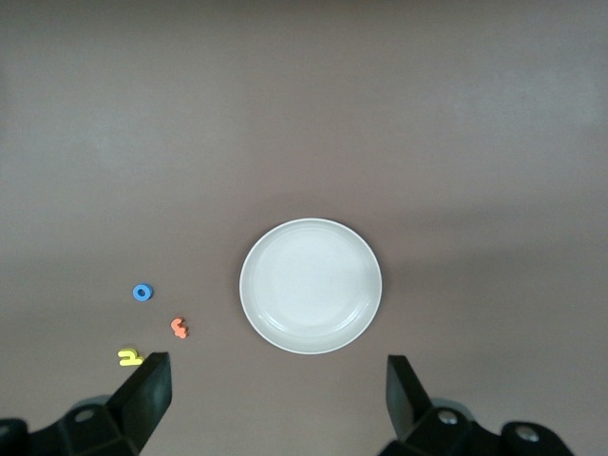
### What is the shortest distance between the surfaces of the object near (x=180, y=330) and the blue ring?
4.7 centimeters

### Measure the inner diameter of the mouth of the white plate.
18.8 centimeters

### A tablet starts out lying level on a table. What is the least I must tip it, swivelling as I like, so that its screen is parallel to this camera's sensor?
10°

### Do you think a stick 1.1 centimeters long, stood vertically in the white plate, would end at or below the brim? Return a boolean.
true

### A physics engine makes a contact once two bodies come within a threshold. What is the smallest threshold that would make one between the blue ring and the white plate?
13.0 centimeters

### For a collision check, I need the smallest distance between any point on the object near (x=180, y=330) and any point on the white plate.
9.6 centimeters

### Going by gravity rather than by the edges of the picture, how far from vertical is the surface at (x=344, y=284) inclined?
88°

